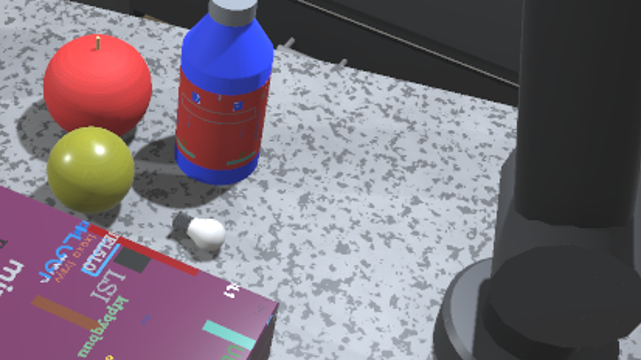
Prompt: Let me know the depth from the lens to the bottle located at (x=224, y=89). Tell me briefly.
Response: The bottle located at (x=224, y=89) sits 68.6 centimeters from the camera.

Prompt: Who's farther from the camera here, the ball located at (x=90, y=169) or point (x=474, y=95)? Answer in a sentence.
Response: Of the ball located at (x=90, y=169) and point (x=474, y=95), the one with the larger depth is point (x=474, y=95).

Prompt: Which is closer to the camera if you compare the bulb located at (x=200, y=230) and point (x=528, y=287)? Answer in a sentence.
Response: Between point (x=528, y=287) and the bulb located at (x=200, y=230), the nearer to the camera turns out to be point (x=528, y=287).

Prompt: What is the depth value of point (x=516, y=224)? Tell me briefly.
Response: In camera coordinates, point (x=516, y=224) has a depth of 58.1 centimeters.

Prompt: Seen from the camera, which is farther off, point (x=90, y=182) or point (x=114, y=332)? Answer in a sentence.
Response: Of point (x=90, y=182) and point (x=114, y=332), the one farther from the camera is point (x=90, y=182).

